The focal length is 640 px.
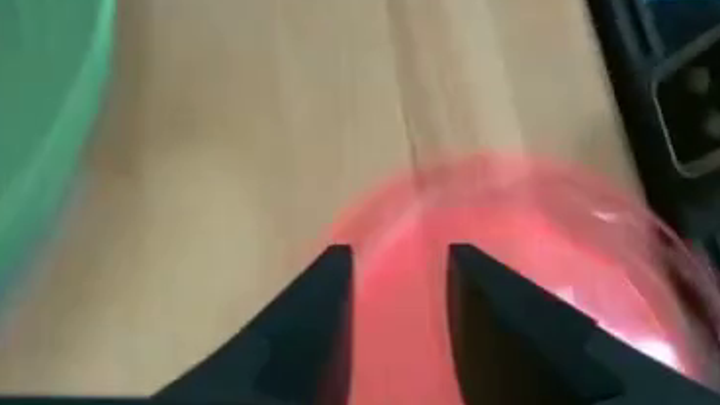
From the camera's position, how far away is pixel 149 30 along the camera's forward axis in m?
0.230

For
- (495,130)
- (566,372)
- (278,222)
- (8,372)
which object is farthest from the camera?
(495,130)

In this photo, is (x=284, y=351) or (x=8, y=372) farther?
(x=8, y=372)

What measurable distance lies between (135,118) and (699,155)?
20.1cm

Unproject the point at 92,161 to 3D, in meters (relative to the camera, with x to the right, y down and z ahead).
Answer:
(-0.089, -0.014, 0.208)

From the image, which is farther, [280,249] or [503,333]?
[280,249]

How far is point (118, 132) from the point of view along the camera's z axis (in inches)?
8.40

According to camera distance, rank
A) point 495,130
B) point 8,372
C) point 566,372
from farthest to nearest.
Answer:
point 495,130
point 8,372
point 566,372

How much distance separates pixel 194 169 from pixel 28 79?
59 millimetres

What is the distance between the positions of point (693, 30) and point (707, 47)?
62 millimetres

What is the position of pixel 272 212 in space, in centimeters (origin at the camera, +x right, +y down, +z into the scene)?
(-3.0, 0.3, 21.4)

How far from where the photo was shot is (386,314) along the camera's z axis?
0.209 m

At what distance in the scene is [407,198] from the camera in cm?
22.6

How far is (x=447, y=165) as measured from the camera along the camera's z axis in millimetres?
234

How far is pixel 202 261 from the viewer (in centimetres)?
20.4

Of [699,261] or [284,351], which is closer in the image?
[284,351]

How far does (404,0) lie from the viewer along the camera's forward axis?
0.848 ft

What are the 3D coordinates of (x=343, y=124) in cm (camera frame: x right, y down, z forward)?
(-0.6, -2.9, 23.2)

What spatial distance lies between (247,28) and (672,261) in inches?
7.12

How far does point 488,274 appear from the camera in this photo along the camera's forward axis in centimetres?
9.3

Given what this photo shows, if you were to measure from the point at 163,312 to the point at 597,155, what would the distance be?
170 mm

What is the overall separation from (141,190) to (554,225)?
0.478 feet

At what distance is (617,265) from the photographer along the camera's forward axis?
0.233m
